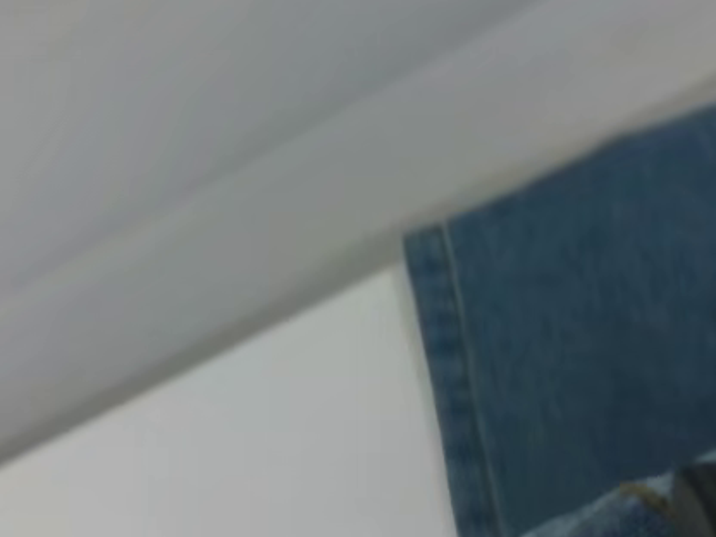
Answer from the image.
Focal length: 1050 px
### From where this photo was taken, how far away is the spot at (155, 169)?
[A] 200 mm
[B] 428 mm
B

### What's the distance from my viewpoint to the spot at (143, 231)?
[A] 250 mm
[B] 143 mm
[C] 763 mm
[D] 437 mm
D

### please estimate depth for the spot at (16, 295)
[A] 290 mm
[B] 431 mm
B

